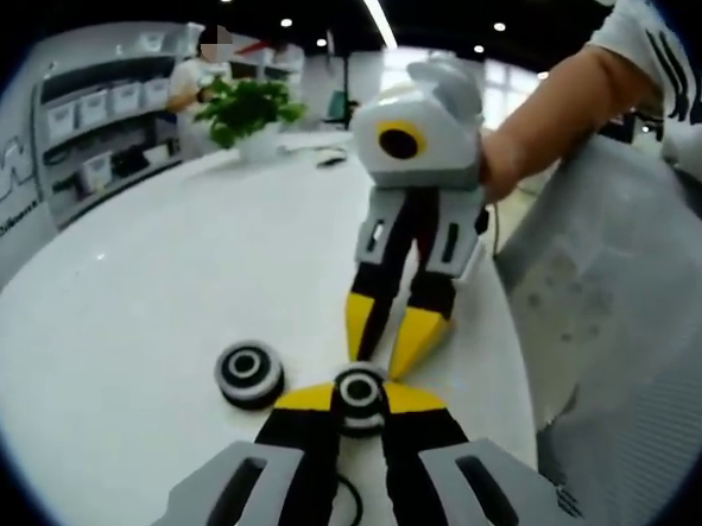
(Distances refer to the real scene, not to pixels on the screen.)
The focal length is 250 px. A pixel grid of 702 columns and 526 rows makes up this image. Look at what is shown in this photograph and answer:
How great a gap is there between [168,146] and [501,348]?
293.6 centimetres

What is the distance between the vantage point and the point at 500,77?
3.345 meters

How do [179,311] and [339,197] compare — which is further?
[339,197]

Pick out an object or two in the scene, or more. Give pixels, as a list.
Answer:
- loose black ring (347, 513)

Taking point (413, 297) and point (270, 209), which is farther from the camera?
point (270, 209)

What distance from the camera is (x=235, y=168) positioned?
710mm

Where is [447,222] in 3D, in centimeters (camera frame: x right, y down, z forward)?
(5.9, -2.5, 14.5)

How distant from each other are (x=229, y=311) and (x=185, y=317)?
0.044 meters

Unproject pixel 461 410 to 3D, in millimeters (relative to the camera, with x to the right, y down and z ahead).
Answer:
(67, 89, 123)

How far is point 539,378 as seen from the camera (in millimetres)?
154

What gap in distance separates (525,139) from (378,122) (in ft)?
0.605

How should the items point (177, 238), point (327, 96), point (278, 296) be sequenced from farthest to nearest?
point (327, 96), point (177, 238), point (278, 296)

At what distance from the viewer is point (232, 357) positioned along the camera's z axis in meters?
0.132

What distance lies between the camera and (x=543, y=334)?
0.181 meters

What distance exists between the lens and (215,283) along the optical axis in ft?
0.735

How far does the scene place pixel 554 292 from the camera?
0.189 metres

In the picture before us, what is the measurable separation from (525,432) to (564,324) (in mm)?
118

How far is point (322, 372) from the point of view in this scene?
15.0 centimetres
